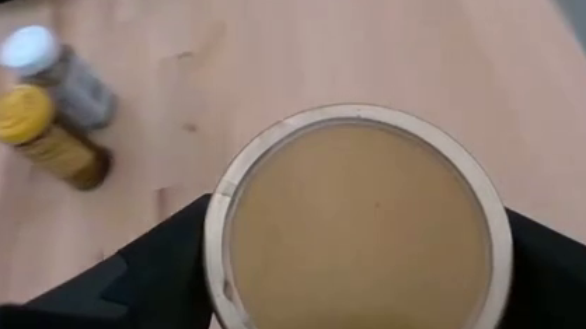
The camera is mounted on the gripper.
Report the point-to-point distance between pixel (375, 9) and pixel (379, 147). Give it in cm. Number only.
20.9
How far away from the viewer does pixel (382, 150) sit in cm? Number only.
9.3
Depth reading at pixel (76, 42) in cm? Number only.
53.6
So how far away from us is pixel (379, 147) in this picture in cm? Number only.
9.4
